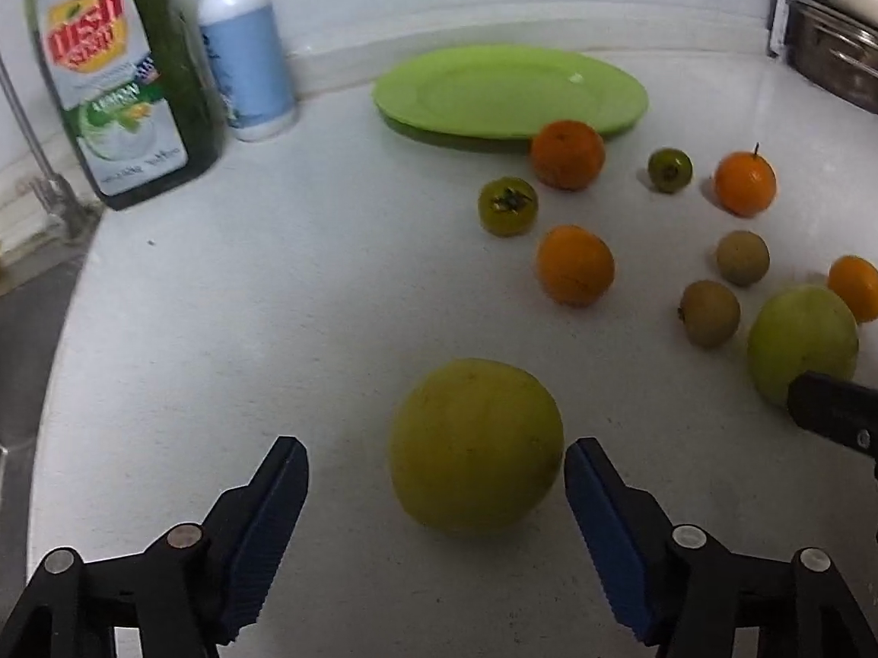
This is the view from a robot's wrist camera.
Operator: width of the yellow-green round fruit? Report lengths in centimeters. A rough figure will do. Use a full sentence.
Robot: To fit around the yellow-green round fruit, the fingers should spread 5 cm.
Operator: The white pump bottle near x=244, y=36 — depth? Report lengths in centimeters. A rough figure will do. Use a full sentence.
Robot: The camera depth at the white pump bottle near x=244, y=36 is 28 cm.
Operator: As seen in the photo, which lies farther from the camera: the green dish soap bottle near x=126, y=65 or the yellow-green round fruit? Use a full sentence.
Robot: Of the two, the green dish soap bottle near x=126, y=65 and the yellow-green round fruit, the farther is the green dish soap bottle.
